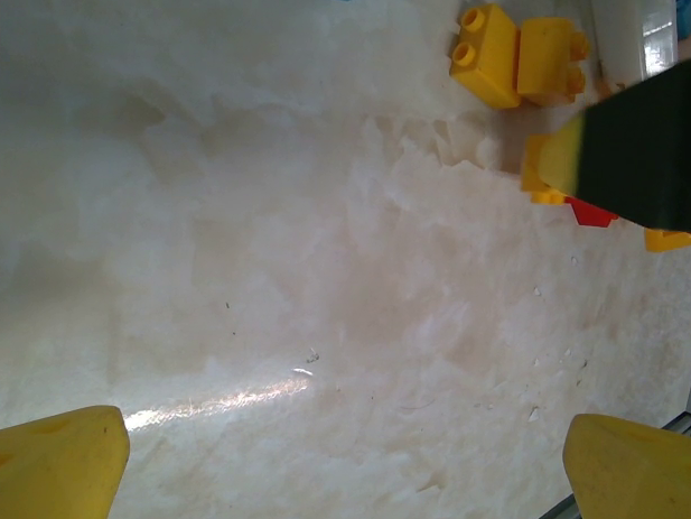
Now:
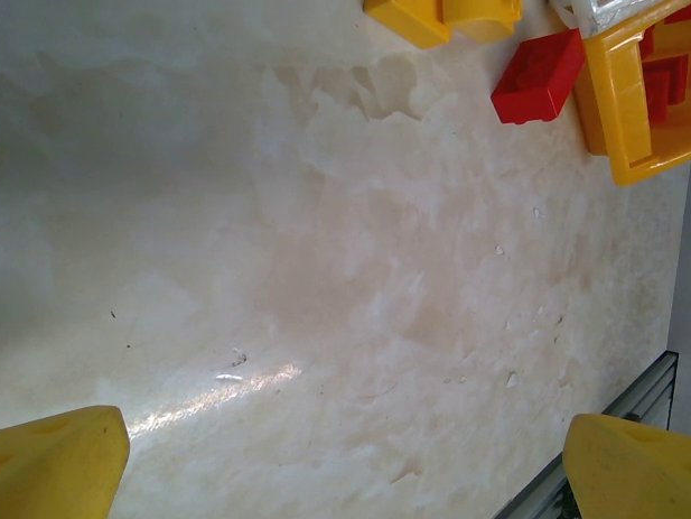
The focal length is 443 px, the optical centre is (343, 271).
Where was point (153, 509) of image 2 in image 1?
[229, 475]
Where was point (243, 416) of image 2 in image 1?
[308, 407]
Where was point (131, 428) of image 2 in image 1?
[225, 402]
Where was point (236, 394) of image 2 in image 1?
[306, 387]
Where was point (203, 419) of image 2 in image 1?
[278, 404]
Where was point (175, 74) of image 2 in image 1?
[301, 117]
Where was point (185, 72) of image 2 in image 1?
[309, 116]
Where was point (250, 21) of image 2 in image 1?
[362, 79]
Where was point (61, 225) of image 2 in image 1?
[204, 229]
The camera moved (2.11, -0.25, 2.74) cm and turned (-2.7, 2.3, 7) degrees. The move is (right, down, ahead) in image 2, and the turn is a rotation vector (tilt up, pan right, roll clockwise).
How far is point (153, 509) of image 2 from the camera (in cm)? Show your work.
Same point in image 1: (229, 475)
Lens distortion: small
Without the rotation = (229, 475) rotated by (2.7, -2.3, -7) degrees = (237, 465)
Parallax in x = 237 - 153 = 84 px
Pixels from centre = 237 - 343 = -106 px
Depth = (focal length * move right - pixels from centre * move ahead) / parallax = (443 * 2.11 - (-106) * 2.74) / 84 = (934.73 - (-290.44)) / 84 = 1225.17 / 84 = 14.6 cm
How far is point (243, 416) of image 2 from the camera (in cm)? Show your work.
Same point in image 1: (308, 407)
Lens distortion: small
Without the rotation = (308, 407) rotated by (2.7, -2.3, -7) degrees = (306, 389)
Parallax in x = 306 - 243 = 63 px
Pixels from centre = 306 - 343 = -37 px
Depth = (focal length * move right - pixels from centre * move ahead) / parallax = (443 * 2.11 - (-37) * 2.74) / 63 = (934.73 - (-101.38)) / 63 = 1036.11 / 63 = 16.4 cm
